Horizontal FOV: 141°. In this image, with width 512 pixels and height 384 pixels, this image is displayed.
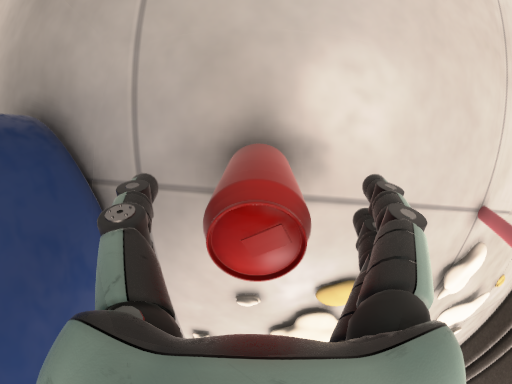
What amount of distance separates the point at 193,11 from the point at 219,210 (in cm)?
21.1

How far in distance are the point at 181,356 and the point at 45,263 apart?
8.07 inches

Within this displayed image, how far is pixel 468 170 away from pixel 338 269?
28.0 cm

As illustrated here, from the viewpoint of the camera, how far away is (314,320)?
0.314m

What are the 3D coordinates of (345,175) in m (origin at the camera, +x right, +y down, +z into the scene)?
(0.104, -0.019, 0.226)

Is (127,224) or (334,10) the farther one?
(334,10)

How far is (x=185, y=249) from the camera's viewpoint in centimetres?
27.6

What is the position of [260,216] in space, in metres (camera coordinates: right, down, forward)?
(0.002, 0.012, 0.103)

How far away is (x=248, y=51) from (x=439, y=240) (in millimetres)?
421

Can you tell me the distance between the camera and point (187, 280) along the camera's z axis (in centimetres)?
30.3

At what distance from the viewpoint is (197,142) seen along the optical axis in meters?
0.215

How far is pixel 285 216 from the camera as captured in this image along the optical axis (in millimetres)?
103

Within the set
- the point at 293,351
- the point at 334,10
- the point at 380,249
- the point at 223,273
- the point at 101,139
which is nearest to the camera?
the point at 293,351

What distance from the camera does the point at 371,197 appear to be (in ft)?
0.427

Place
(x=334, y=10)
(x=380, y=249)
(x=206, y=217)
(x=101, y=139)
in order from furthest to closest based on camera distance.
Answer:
(x=101, y=139) → (x=334, y=10) → (x=206, y=217) → (x=380, y=249)

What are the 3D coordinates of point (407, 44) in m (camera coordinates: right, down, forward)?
(0.179, -0.174, 0.155)

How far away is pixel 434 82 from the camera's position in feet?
0.556

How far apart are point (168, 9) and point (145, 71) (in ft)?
0.253

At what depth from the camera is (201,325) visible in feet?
1.196

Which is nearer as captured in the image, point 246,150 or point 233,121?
point 246,150

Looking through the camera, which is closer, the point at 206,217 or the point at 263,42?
the point at 206,217

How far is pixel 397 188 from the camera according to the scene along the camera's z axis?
0.117 m

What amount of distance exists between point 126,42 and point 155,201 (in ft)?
0.667
